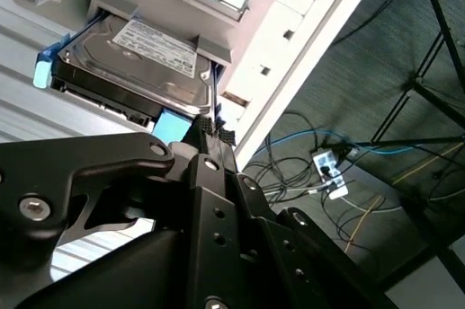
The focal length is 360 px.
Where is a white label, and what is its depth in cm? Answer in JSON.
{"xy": [157, 43], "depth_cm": 27.7}
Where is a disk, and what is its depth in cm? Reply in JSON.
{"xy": [104, 75], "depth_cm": 20.3}
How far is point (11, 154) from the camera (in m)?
0.081
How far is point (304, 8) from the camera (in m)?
0.318
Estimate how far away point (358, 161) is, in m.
1.308
